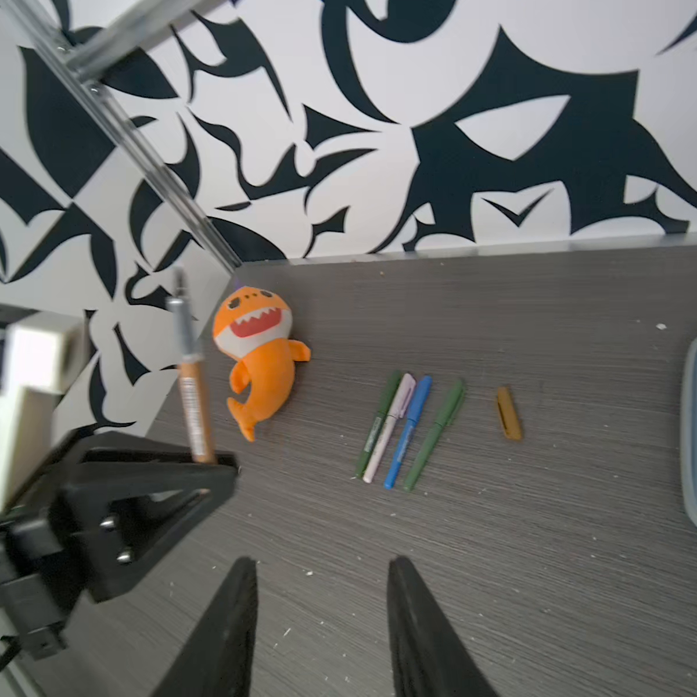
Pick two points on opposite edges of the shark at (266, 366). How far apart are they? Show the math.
Actual size ≈ 18.8 cm
Endpoints: (249, 287), (276, 411)
Size in pixels = √((276 − 249)² + (411 − 287)²) = 127 px
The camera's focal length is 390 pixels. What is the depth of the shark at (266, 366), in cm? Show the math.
Depth = focal length × actual size ÷ size in pixels = 390 × 18.8 ÷ 127 = 57.7 cm
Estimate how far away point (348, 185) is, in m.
0.614
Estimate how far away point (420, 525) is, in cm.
41.5
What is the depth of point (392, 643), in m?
0.086
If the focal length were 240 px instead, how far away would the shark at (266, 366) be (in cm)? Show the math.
Depth = focal length × actual size ÷ size in pixels = 240 × 18.8 ÷ 127 = 35.5 cm
